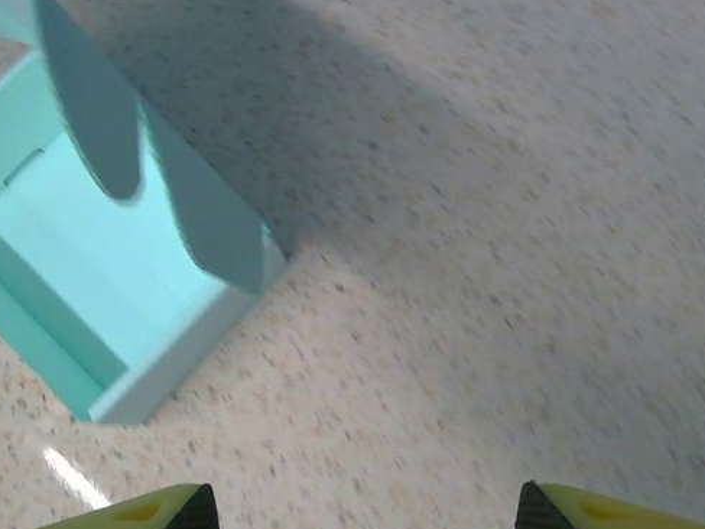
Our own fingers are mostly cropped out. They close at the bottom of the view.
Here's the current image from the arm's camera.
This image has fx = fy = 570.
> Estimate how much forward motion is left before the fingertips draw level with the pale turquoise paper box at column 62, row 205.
~8.3 inches
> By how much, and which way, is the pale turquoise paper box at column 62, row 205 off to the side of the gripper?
left by 6.1 inches
